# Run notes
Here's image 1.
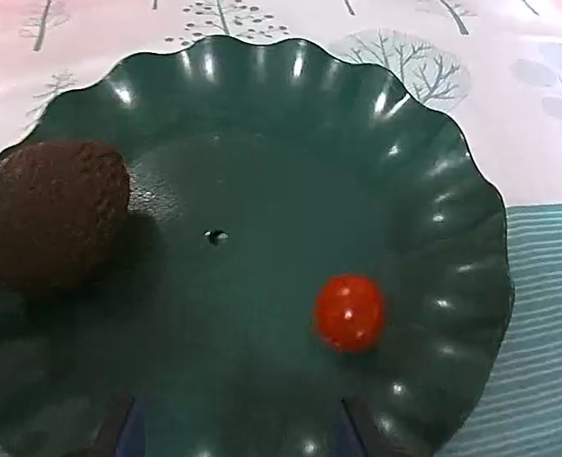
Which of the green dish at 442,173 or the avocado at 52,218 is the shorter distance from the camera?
avocado
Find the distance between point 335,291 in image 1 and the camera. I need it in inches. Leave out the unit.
7.2
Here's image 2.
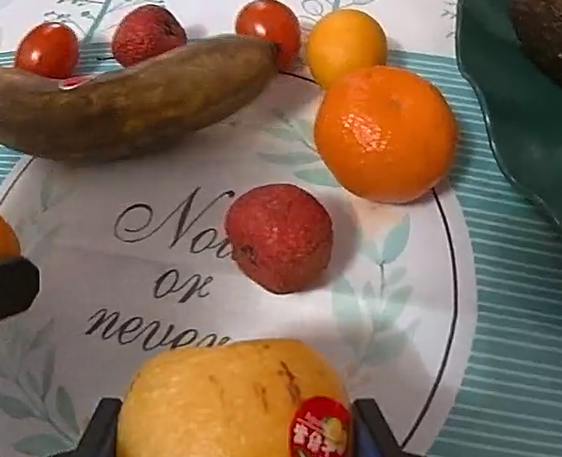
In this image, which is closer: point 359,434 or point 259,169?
point 359,434
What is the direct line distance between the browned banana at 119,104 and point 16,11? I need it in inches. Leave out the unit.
7.1
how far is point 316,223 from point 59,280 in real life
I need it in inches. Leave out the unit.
4.0
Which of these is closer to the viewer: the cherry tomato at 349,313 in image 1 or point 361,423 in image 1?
point 361,423 in image 1
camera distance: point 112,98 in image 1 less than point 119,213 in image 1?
no
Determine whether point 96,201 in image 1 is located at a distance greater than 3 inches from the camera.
yes
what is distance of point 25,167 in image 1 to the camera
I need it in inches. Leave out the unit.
6.8
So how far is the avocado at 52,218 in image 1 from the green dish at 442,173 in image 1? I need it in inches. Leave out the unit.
6.5
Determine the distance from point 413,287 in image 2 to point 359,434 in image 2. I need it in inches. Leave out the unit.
2.7
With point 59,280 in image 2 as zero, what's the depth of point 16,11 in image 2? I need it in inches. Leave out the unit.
3.7
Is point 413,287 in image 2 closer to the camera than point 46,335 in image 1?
yes
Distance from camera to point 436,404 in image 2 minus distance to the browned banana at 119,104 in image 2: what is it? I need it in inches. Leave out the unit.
-1.1
